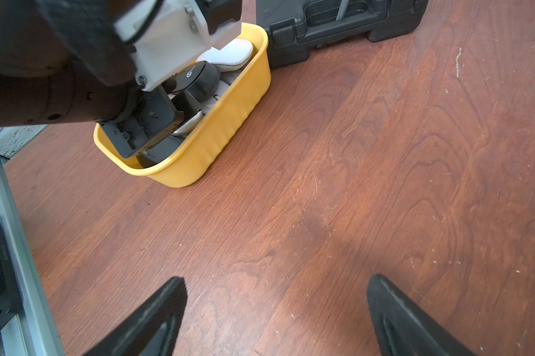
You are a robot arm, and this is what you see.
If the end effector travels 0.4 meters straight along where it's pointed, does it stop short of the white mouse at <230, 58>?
No.
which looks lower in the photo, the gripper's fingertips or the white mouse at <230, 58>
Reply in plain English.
The gripper's fingertips are lower in the photo.
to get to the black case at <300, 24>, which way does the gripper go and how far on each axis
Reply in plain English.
0.029 meters to the right, 0.136 meters up and 0.273 meters forward to reach the black case.
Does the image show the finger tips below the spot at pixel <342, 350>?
No.
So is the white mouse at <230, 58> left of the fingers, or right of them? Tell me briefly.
Confirmed: left.
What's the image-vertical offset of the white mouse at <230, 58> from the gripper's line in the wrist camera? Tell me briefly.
You need 0.097 meters up.
